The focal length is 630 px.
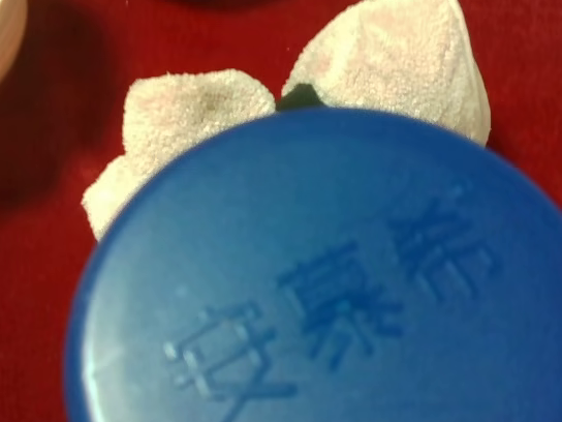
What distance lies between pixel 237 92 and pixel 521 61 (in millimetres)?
198

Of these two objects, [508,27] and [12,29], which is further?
[508,27]

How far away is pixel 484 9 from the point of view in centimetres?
36.6

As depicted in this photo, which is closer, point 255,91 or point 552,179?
point 255,91

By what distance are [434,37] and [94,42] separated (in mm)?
192

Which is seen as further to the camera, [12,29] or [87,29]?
[87,29]

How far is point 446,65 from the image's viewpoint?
25.6 centimetres

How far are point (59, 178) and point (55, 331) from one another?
0.253 feet

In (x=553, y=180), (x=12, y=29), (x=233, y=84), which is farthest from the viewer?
(x=553, y=180)

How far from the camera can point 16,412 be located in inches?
10.84

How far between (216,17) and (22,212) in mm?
150

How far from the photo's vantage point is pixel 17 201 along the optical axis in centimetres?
31.4

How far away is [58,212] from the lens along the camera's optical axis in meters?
0.312

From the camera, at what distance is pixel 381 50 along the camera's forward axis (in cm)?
25.5

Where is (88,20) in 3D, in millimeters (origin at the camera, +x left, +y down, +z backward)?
(107, -106, -358)

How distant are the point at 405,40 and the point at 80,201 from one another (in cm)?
17.3

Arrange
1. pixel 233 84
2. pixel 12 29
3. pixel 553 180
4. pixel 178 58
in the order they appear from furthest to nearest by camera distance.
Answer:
pixel 178 58 > pixel 553 180 > pixel 12 29 > pixel 233 84

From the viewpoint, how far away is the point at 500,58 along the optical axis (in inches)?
13.87

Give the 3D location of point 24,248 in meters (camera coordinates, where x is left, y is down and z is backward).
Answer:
(0.122, 0.018, -0.305)

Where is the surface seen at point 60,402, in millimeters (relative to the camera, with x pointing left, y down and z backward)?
(95, 83, -277)

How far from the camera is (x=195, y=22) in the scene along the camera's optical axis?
0.359 metres

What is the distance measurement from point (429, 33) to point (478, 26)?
0.122 m

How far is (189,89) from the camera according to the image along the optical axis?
221 millimetres
